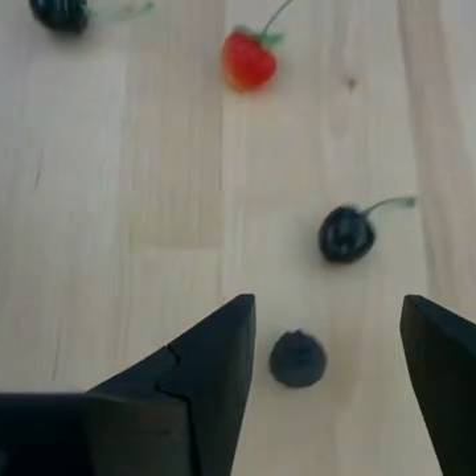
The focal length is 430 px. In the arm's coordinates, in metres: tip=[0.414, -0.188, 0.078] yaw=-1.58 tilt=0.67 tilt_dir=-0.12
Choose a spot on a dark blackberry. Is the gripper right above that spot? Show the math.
Dark blackberry: pixel (298, 357)
Where the gripper would land: (302, 341)
Error right in the image ~ -0.002 m
Error up in the image ~ -0.007 m
Image right, in the arm's axes = (cos(yaw), sin(yaw)) = (cos(-1.58), sin(-1.58)) = (-0.009, -1.000)
Image up, in the arm's axes = (-sin(yaw), cos(yaw)) = (1.000, -0.009)
Move = error right * image right + error up * image up = -0.002 * (-0.009, -1.000) + (-0.007) * (1.000, -0.009) = (-0.007, 0.002) m
Target = tip + move = (0.414, -0.188) + (-0.007, 0.002) = (0.407, -0.186) m
Length of the move = sqrt((-0.007)**2 + 0.002**2) = 0.007 m
Lined up (within 0.02 m)? 0.007 < 0.02, so yes
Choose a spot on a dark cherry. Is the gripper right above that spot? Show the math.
Dark cherry: pixel (347, 234)
Where the gripper would land: (302, 341)
Error right in the image ~ 0.018 m
Error up in the image ~ 0.043 m
Image right, in the arm's axes = (cos(yaw), sin(yaw)) = (cos(-1.58), sin(-1.58)) = (-0.009, -1.000)
Image up, in the arm's axes = (-sin(yaw), cos(yaw)) = (1.000, -0.009)
Move = error right * image right + error up * image up = 0.018 * (-0.009, -1.000) + 0.043 * (1.000, -0.009) = (0.043, -0.018) m
Target = tip + move = (0.414, -0.188) + (0.043, -0.018) = (0.457, -0.206) m
Length of the move = sqrt(0.043**2 + (-0.018)**2) = 0.047 m
Lined up (within 0.02 m)? 0.047 >= 0.02, so no
